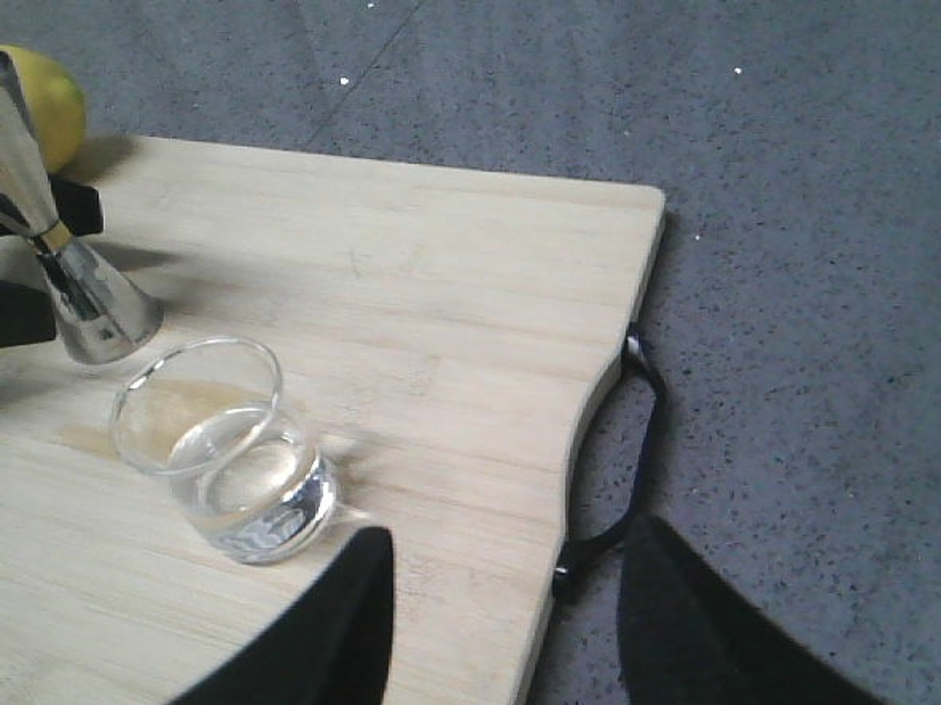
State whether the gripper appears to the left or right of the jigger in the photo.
right
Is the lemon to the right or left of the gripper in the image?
left
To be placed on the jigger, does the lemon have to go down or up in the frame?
down
